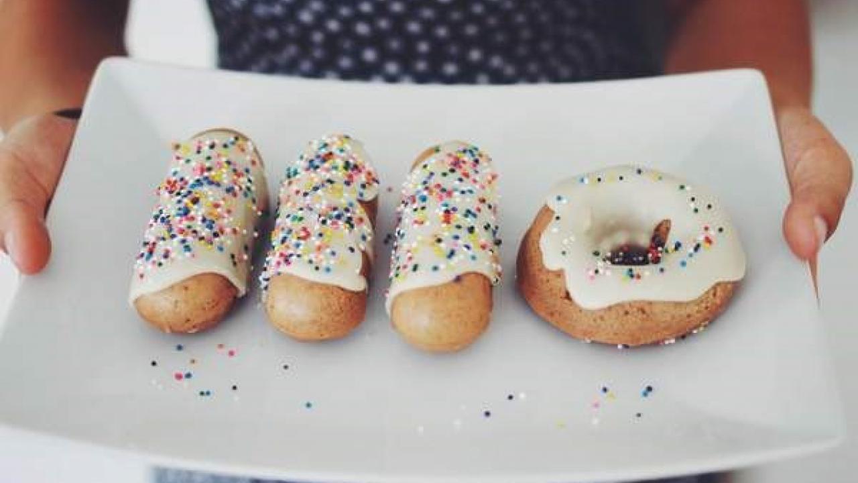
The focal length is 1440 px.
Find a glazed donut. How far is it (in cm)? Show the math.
Location: (630, 257)
Edge pixels: (518, 260), (743, 253)
Apparent size = sqrt((743 - 518)^2 + (260 - 253)^2) = 225 px
True size ≈ 8.4 cm
Depth = focal length * true size / apparent size = 1440 * 8.4 / 225 = 53.8 cm
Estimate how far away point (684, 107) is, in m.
0.599
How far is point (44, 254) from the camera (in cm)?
53.2
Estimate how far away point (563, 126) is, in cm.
59.8
